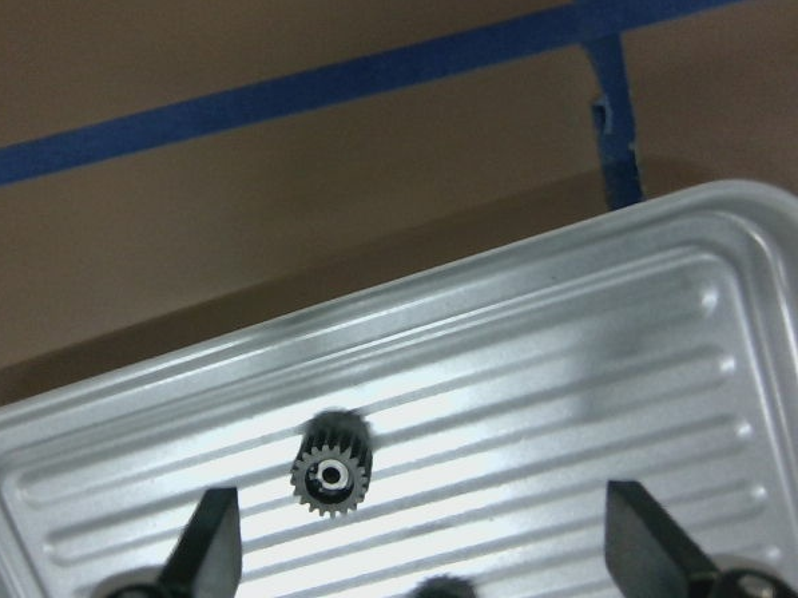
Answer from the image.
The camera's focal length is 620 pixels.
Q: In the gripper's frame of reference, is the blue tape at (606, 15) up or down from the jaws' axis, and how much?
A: Up: 12.4 cm
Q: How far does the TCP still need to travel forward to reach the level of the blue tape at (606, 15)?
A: 0.9 cm
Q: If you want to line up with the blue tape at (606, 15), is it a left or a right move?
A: Right
